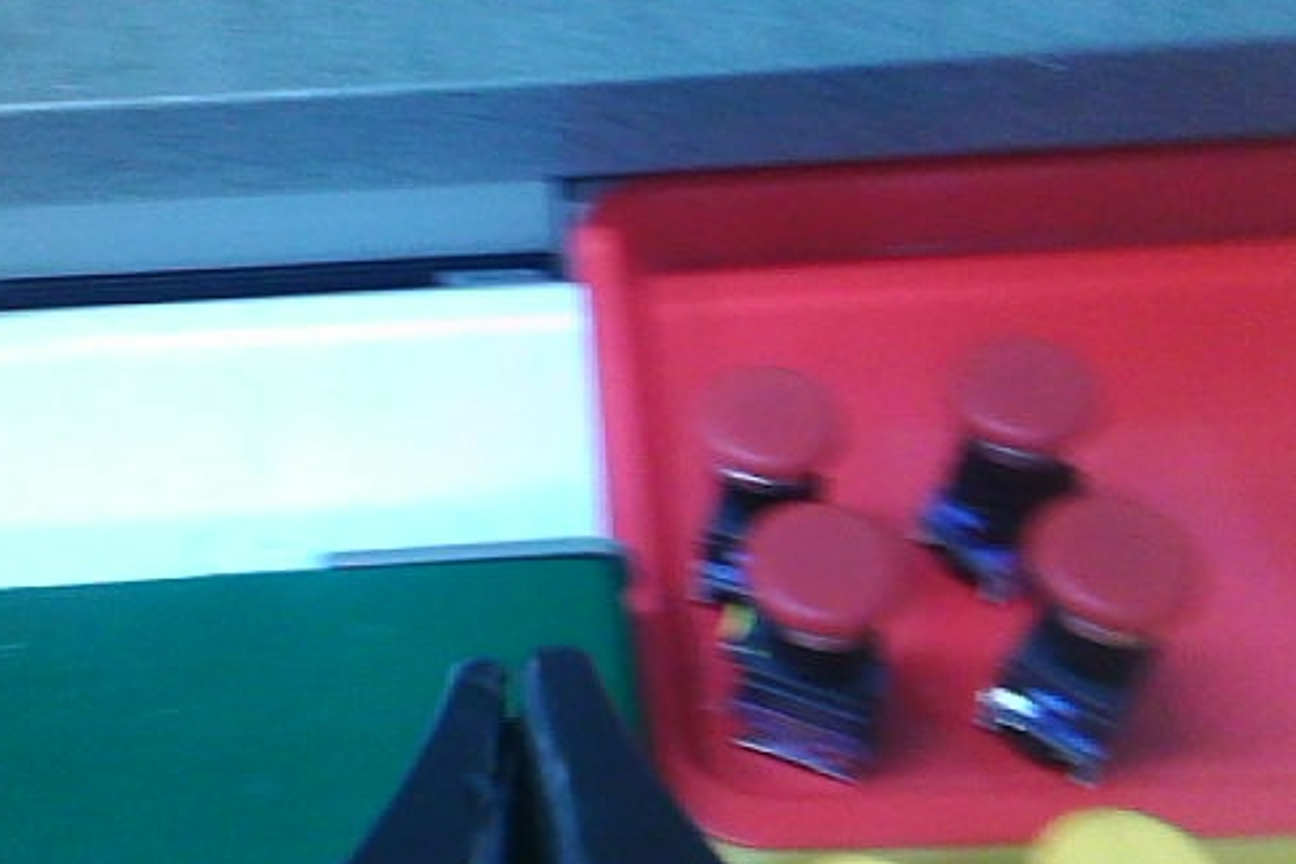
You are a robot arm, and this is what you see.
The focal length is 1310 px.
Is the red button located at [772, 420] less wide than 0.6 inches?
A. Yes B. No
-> B. No
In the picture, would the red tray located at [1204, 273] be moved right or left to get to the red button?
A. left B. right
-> A. left
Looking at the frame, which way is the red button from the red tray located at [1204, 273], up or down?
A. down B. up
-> A. down
